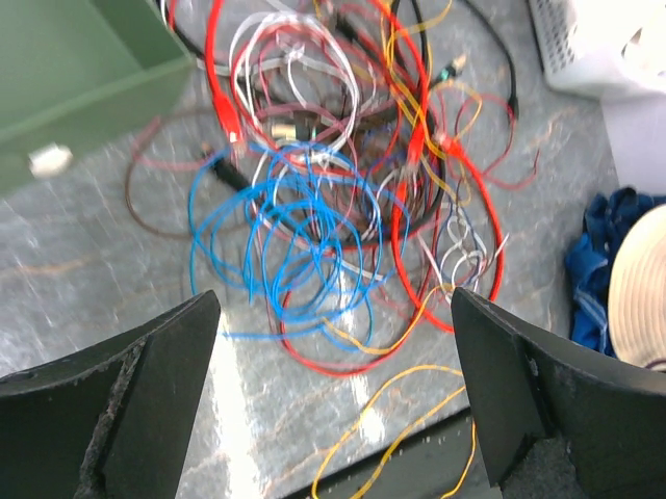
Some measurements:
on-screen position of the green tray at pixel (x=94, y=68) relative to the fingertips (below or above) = above
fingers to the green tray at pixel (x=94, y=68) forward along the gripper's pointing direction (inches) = 6.9
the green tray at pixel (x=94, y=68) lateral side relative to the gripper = left
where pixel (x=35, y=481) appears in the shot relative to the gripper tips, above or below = below
